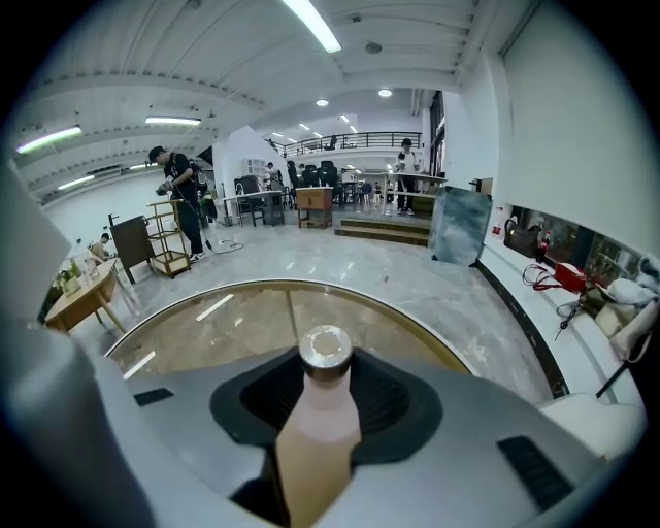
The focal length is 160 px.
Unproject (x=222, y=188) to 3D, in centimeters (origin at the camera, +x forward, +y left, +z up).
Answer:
(363.2, 307.6, 230.8)

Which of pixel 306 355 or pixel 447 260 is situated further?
pixel 447 260

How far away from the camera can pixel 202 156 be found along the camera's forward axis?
3566mm

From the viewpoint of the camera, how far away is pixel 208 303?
0.958 ft

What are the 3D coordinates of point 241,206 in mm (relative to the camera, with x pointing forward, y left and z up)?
(3706, 2377, 1678)

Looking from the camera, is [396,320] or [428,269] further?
[428,269]

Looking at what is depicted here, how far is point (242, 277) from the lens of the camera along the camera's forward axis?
1.266m

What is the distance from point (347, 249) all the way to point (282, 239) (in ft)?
3.419

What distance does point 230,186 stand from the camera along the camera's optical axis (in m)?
3.682

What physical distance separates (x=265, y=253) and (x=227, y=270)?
0.518 meters

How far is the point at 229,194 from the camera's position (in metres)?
3.705

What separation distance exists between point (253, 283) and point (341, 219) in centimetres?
252.0

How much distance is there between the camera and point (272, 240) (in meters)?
2.256

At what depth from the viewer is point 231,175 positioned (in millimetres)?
3616

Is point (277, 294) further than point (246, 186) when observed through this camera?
No

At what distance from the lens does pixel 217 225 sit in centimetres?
369.4

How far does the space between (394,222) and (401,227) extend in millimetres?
169
